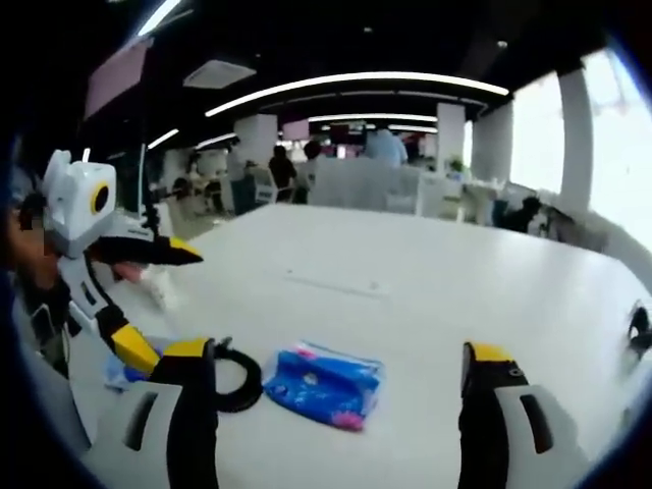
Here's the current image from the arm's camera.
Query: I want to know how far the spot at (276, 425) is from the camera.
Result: Estimated at 7.2 in.
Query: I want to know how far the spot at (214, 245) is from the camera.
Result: Estimated at 25.8 in.
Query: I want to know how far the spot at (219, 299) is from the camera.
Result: Estimated at 15.8 in.
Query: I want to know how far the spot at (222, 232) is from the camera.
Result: Estimated at 30.1 in.
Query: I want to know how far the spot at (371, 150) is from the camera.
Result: Estimated at 93.3 in.
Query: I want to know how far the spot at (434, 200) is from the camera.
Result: Estimated at 103.0 in.
